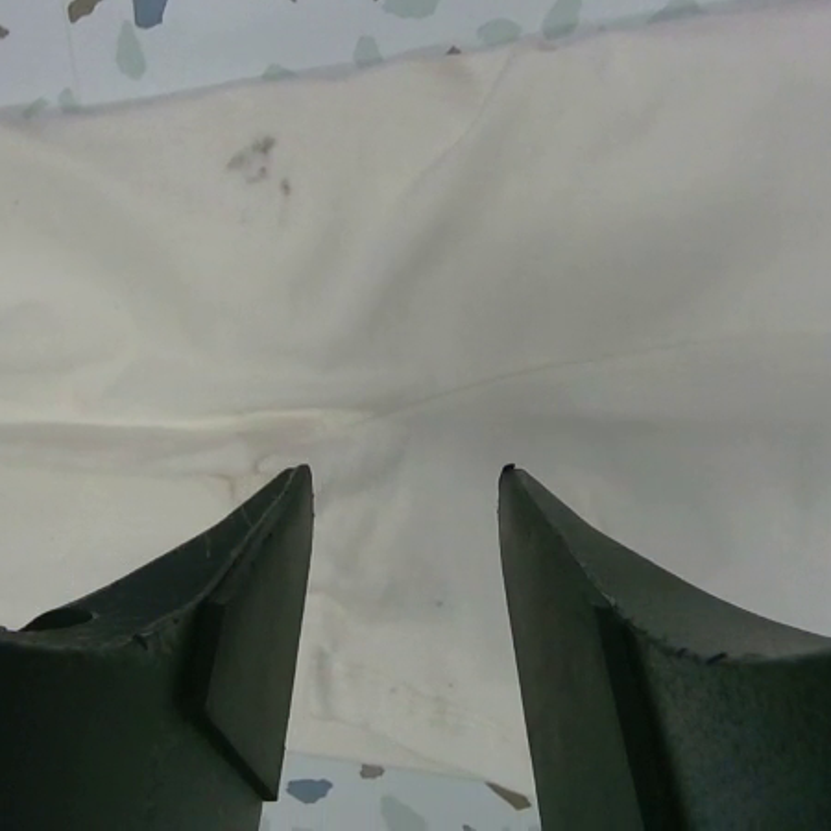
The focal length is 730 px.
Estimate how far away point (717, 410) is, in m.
0.205
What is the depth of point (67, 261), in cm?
24.9
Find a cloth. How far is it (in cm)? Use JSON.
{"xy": [663, 266], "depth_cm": 19.9}
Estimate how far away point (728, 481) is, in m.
0.209
